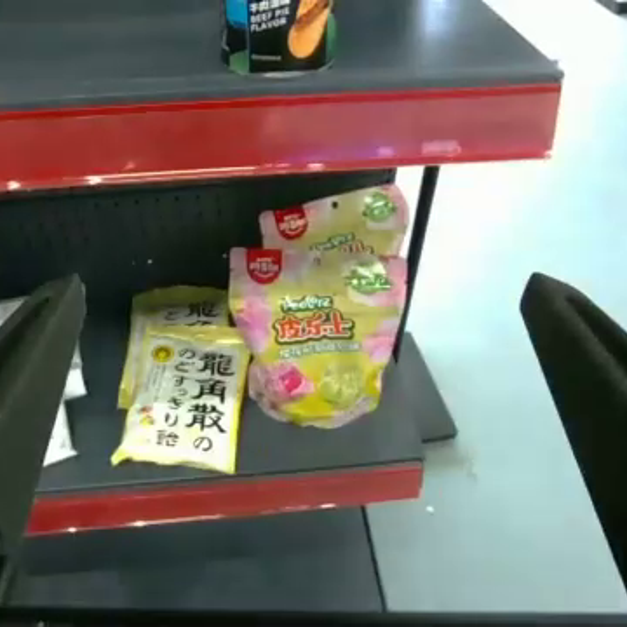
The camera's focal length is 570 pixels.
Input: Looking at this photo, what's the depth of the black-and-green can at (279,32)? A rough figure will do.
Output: 29 centimetres
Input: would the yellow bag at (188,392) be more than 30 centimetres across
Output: No
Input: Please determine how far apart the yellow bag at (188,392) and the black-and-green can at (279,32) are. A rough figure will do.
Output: 43 centimetres
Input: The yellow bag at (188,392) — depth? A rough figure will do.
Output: 64 centimetres
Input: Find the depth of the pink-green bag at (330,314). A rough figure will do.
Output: 56 centimetres
